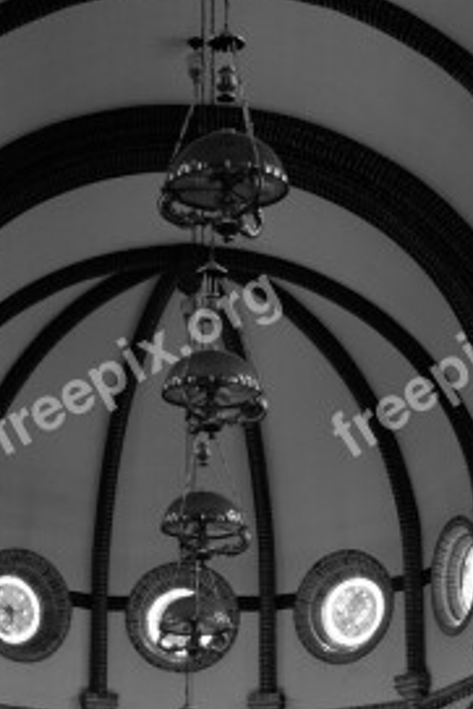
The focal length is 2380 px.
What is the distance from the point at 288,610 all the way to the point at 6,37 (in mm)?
16933

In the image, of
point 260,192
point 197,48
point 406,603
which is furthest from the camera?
point 406,603

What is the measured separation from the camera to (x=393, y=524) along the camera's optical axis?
1858 inches

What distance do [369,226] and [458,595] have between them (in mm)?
7919

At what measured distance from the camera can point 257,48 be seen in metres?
36.6

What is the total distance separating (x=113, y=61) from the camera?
1462 inches

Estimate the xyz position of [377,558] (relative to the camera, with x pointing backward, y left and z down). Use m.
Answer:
(-47.31, -2.81, 4.05)

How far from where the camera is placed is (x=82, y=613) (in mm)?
47900

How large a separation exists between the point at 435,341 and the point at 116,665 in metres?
10.4

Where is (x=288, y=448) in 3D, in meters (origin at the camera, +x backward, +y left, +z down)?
(-48.12, -1.06, 1.90)

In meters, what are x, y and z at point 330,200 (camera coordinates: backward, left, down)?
(-39.36, -1.55, -2.53)

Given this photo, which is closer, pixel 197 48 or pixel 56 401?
pixel 197 48

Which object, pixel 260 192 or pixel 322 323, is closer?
pixel 260 192

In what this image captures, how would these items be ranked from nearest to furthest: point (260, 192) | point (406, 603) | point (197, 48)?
point (260, 192), point (197, 48), point (406, 603)

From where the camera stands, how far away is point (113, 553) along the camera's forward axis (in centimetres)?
4858

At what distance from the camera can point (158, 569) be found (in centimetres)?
4850

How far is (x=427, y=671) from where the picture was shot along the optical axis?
45181 mm

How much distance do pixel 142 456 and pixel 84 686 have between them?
191 inches

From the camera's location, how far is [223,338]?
47.4 meters

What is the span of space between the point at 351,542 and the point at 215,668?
378 cm

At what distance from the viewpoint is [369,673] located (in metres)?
46.7

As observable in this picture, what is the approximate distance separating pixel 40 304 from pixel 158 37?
33.5ft

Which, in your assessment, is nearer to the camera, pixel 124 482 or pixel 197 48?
pixel 197 48
